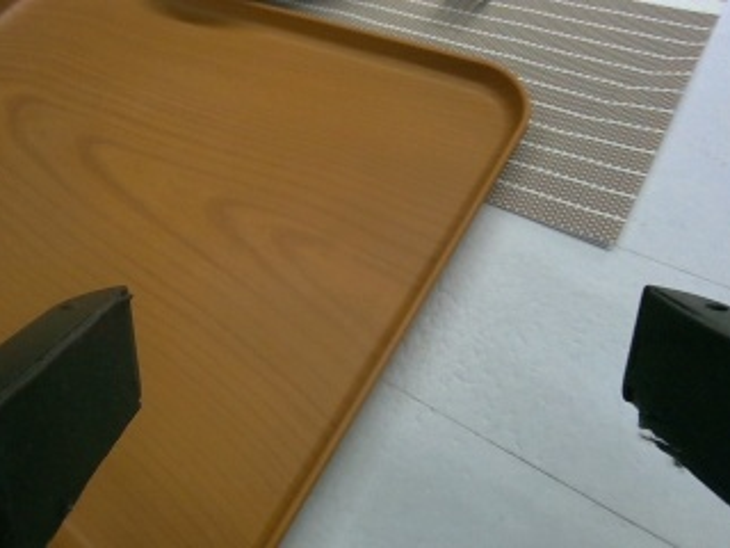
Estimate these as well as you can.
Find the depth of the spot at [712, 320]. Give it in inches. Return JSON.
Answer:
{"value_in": 3.1}
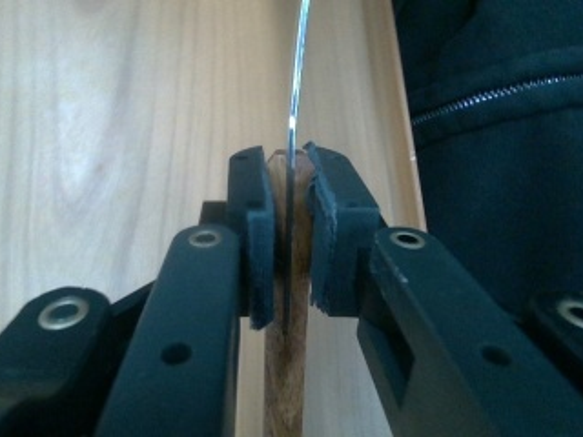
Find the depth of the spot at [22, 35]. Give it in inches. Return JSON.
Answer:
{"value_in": 6.4}
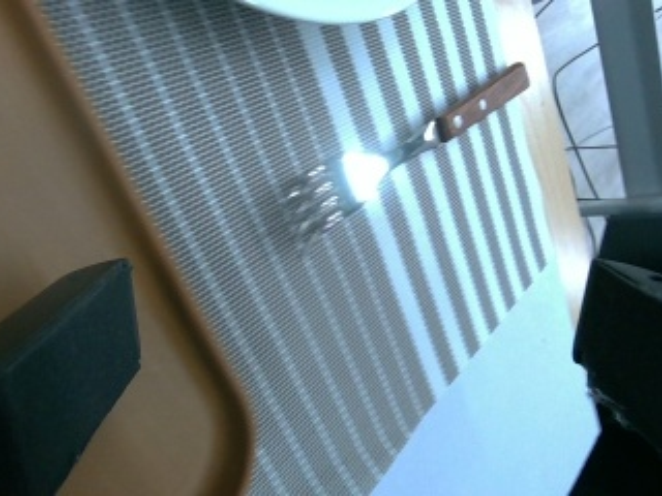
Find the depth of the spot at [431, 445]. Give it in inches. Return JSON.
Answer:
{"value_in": 9.0}
